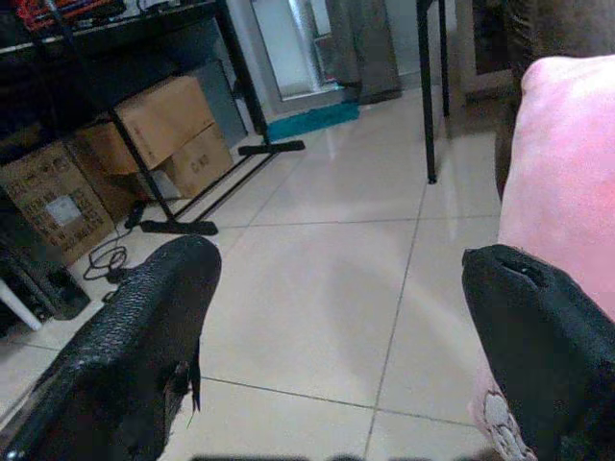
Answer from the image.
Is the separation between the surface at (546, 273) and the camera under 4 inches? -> Yep.
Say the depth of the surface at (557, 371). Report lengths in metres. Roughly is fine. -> That's 0.06 metres.
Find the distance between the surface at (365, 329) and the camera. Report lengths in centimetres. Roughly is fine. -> 79 centimetres or so.
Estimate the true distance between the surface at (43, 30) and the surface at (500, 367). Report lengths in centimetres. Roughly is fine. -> It's about 141 centimetres.
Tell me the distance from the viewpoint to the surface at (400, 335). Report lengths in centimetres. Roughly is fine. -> Somewhere near 76 centimetres.
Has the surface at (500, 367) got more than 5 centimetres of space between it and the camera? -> Yep.
